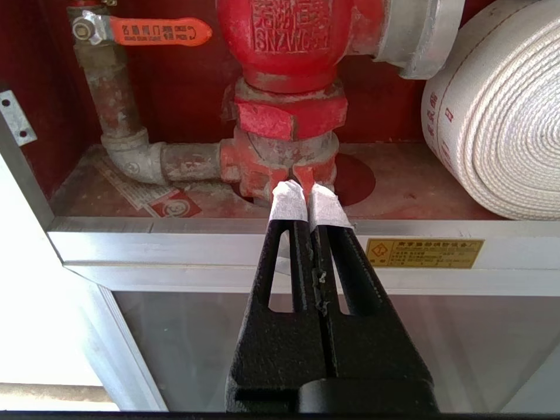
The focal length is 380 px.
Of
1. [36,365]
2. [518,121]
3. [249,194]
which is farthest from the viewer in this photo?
[36,365]

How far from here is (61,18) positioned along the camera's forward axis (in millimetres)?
350

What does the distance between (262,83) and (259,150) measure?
0.061m

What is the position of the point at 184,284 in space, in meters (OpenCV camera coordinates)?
(-0.089, 0.069, 0.352)

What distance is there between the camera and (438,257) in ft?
1.050

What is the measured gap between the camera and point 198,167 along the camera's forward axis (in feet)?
1.172

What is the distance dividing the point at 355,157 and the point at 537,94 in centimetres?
18.2

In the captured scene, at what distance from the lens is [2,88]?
29.3 centimetres

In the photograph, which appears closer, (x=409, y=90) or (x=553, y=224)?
(x=553, y=224)

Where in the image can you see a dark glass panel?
[423,351]

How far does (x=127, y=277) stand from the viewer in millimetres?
348

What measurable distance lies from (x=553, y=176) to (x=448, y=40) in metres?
0.146

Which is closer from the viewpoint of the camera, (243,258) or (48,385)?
(243,258)

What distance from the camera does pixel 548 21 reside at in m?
0.247

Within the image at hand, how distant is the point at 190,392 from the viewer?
501 millimetres

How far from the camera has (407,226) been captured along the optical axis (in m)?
0.315

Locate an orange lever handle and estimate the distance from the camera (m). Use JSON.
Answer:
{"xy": [161, 30], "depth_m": 0.256}

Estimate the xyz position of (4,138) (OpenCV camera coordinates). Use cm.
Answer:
(-19.8, -5.1, 26.8)

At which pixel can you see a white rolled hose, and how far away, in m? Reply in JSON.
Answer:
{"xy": [541, 109], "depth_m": 0.275}

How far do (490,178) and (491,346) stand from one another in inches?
7.95
